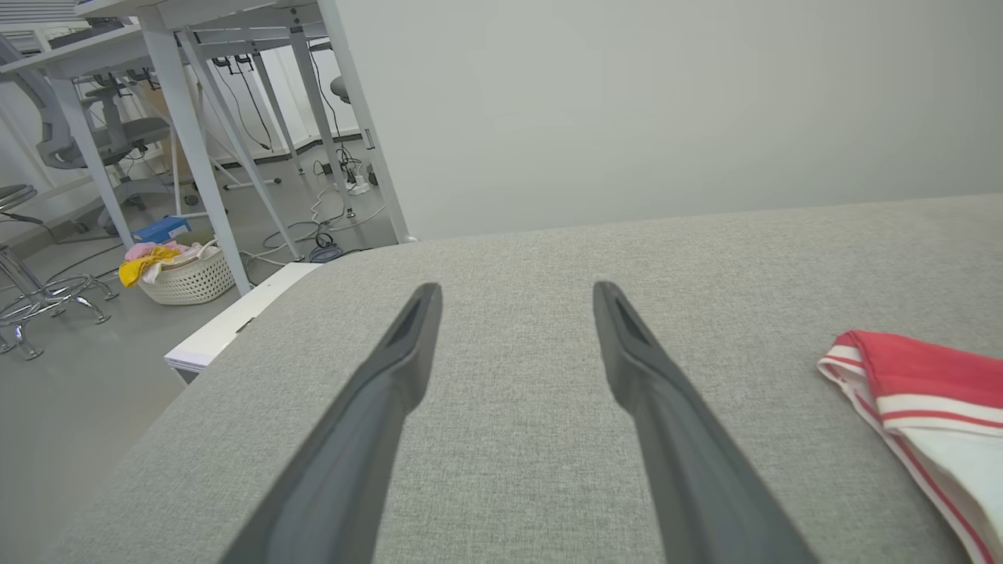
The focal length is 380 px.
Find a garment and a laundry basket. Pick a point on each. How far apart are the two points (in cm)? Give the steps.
Garment: pixel (130, 271), depth: about 110.6 cm
Laundry basket: pixel (193, 283), depth: about 116.0 cm
Difference in the image plane: about 16.5 cm
Depth difference = 116.0 - 110.6 = 5.4 cm
Distance = sqrt(difference in the image plane^2 + depth difference^2) = sqrt(16.5^2 + 5.4^2) = 17.4 cm
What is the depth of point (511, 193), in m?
0.686
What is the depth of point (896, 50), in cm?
47.5
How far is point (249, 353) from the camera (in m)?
0.351
